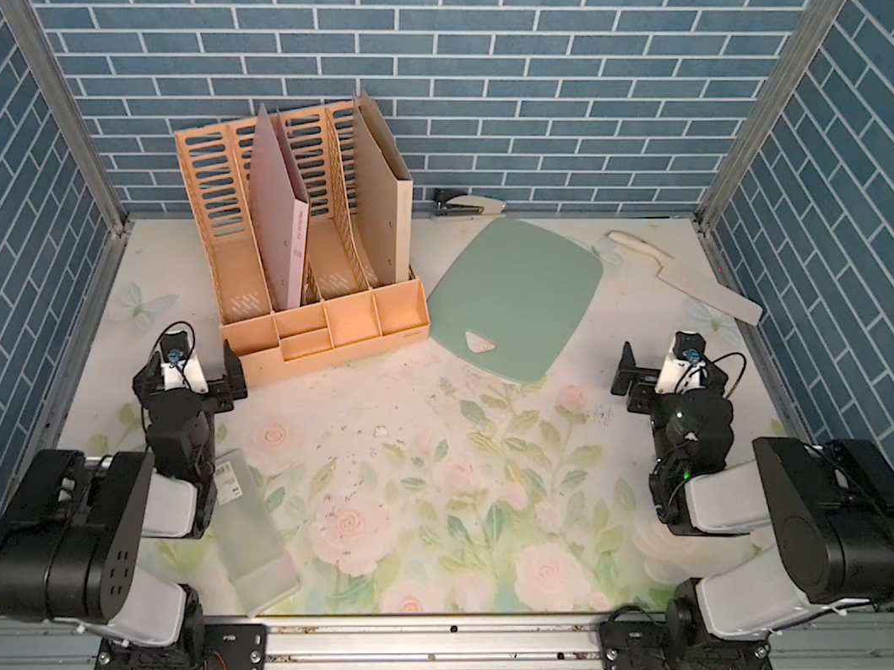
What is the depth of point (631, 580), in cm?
81.7
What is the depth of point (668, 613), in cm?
69.6
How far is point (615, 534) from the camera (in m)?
0.851
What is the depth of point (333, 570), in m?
0.819
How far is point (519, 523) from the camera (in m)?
0.859
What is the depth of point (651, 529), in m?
0.857
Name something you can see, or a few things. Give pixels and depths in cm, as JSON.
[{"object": "beige folder", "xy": [384, 218], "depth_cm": 97.4}, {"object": "black white stapler", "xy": [446, 201], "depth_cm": 122.3}, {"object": "pink folder", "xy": [282, 244], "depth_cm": 92.1}]
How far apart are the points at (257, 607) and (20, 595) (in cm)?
40.1
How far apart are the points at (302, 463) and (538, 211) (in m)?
0.688
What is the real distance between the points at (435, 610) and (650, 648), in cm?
26.2
